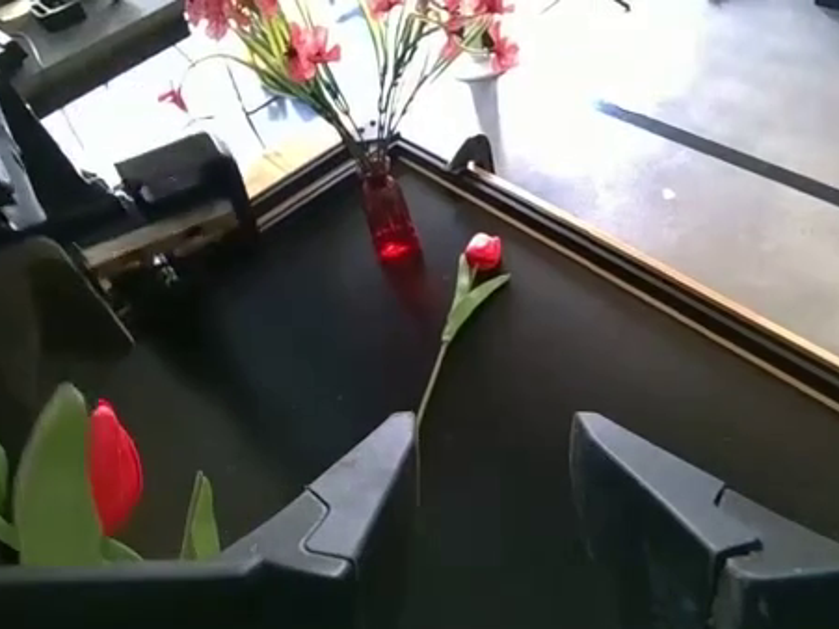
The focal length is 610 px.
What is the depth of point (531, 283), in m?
0.65
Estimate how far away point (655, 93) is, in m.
2.33
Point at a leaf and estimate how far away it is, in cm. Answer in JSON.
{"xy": [58, 523], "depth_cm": 15.0}
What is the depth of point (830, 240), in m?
1.73
